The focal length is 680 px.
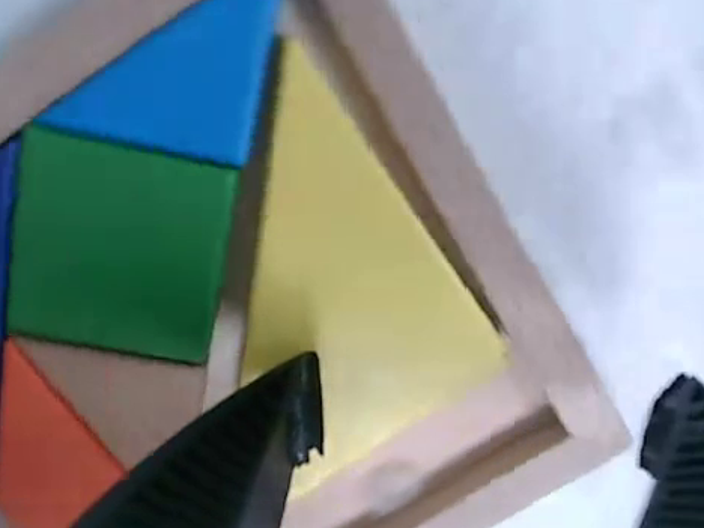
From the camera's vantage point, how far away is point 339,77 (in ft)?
0.380

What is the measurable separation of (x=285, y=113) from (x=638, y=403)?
89mm

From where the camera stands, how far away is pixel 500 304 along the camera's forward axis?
0.125 m

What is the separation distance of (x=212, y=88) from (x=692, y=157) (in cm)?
8.5

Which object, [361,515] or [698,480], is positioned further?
[361,515]

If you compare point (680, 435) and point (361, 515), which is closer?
point (680, 435)

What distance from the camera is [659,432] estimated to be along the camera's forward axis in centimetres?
10.8

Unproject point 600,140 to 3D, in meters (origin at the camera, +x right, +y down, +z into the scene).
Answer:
(0.044, -0.022, 0.121)

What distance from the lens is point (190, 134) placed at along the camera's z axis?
0.366 ft

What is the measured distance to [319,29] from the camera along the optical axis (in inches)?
4.48

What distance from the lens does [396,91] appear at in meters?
0.116

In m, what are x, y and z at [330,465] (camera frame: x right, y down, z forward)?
(-0.004, 0.039, 0.131)

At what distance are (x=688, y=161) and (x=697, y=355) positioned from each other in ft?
0.126

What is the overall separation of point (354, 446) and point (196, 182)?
58 mm

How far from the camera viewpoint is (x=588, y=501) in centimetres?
14.1

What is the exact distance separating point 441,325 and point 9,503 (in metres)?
0.088

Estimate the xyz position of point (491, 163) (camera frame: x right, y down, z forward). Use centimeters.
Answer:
(2.5, -1.8, 12.1)

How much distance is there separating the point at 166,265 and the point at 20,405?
0.038 metres

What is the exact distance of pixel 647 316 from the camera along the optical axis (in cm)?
13.0

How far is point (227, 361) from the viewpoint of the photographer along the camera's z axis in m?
0.126
